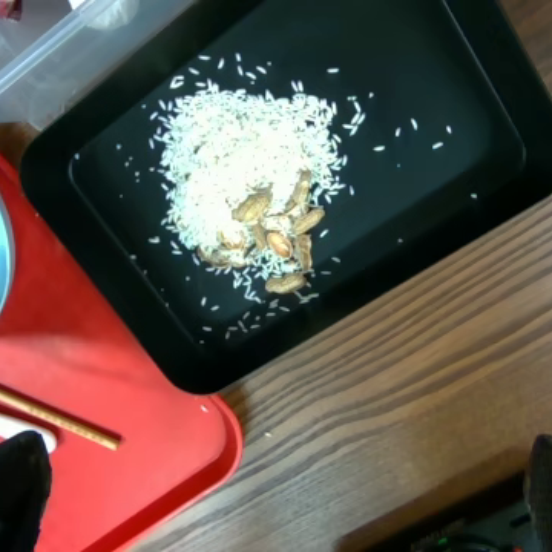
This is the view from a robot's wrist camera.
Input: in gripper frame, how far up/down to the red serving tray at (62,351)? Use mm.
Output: 131 mm down
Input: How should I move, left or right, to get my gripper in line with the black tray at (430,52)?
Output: Right
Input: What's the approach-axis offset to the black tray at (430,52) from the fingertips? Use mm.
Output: Around 241 mm
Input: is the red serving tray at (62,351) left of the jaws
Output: Yep
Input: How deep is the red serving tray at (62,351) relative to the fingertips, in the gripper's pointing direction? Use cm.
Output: Around 23.4 cm
